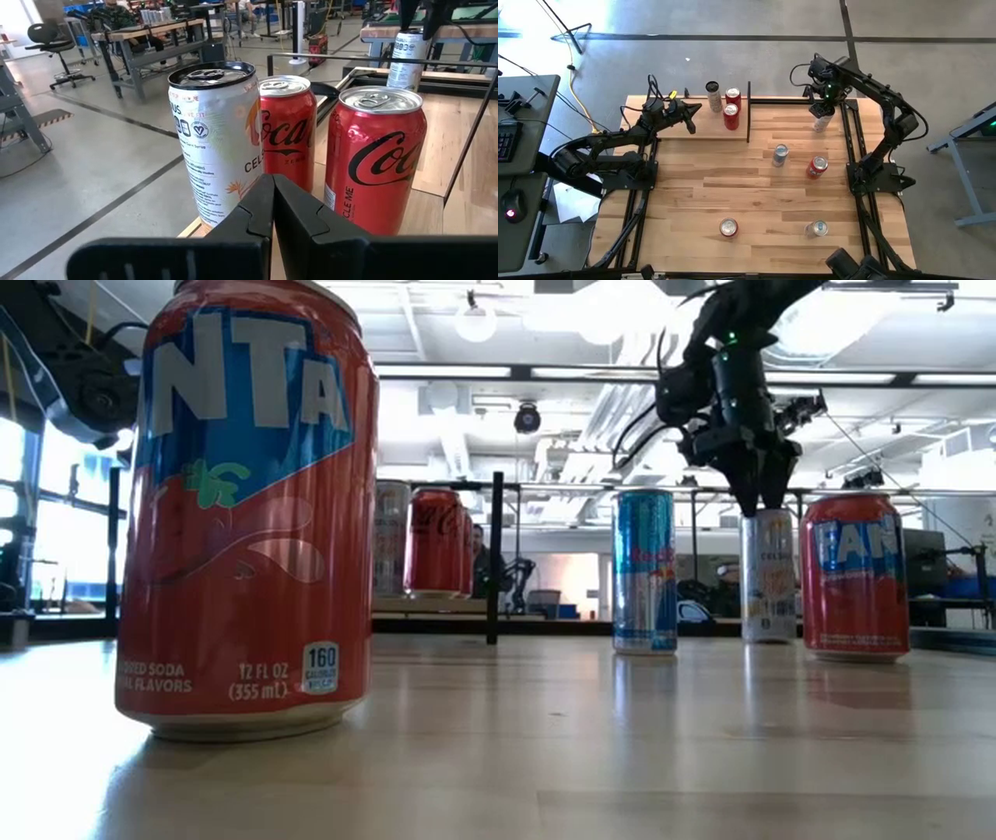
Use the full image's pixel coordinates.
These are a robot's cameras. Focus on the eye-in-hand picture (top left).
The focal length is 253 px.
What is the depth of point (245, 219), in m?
0.066
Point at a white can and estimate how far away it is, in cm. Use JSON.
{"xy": [214, 140], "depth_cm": 14.8}
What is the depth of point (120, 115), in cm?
297.4
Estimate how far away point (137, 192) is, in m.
1.728
